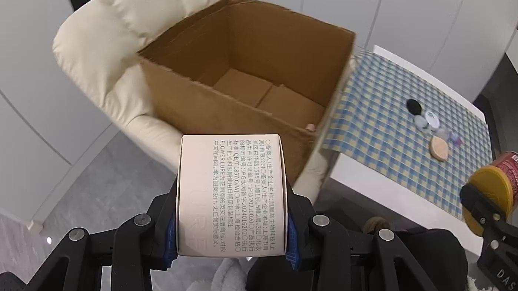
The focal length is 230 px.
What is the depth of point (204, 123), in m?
0.361
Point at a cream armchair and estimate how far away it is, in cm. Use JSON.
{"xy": [128, 43], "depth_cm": 42.6}
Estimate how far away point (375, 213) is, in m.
0.374
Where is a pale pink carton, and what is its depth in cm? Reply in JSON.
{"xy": [231, 195], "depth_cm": 8.3}
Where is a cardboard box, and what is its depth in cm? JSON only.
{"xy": [242, 77], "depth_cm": 61.0}
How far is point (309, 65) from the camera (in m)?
0.486
